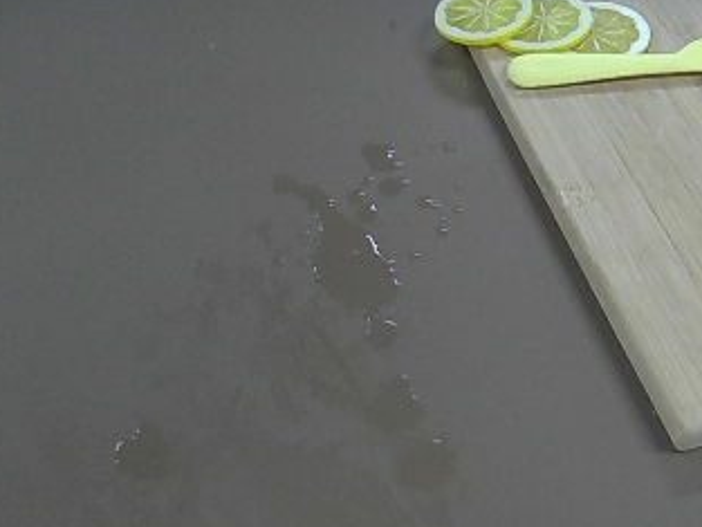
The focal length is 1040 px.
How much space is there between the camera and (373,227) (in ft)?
1.758

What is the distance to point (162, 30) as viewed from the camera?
664mm

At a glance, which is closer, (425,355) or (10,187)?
(425,355)

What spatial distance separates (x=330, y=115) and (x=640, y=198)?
0.186 metres

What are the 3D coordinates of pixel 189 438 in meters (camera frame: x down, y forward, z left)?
(0.077, 0.463, 0.071)

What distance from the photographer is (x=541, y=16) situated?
0.599 meters

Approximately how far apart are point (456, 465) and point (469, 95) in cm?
24.4

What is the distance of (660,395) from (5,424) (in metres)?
0.290

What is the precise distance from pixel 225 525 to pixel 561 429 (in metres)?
0.149

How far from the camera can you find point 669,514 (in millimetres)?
414

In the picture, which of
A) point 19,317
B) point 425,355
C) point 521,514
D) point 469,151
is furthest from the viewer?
point 469,151

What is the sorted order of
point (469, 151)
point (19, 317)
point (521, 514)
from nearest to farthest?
point (521, 514), point (19, 317), point (469, 151)

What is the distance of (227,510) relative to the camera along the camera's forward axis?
1.437ft

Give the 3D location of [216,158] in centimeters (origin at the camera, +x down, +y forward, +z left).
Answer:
(-5.8, 58.1, 7.3)

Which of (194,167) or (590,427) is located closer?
(590,427)

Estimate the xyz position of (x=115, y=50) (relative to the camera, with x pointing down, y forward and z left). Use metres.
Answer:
(-0.129, 0.654, 0.142)

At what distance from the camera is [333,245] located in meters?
0.530

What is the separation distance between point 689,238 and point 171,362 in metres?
0.253

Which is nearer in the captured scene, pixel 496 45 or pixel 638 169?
pixel 638 169

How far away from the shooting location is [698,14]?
60.0 cm

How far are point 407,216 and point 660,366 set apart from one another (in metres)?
0.160

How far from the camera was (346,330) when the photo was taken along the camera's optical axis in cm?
49.4

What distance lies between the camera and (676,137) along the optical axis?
53.5 centimetres
